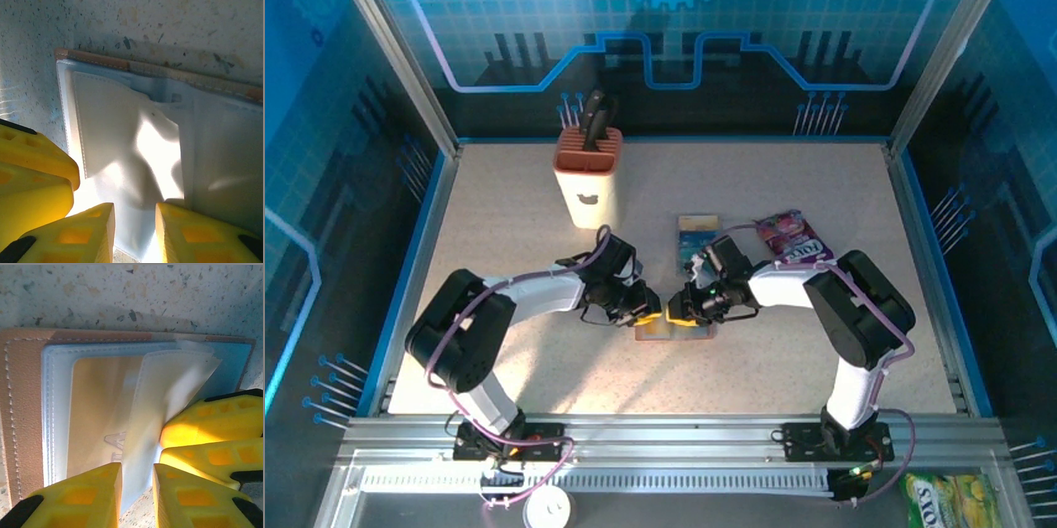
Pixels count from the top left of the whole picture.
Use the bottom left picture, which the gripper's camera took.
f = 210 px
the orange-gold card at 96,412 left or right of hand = Left.
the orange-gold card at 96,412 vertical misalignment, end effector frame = 1.0 inches up.
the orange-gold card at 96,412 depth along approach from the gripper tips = 0.5 inches.
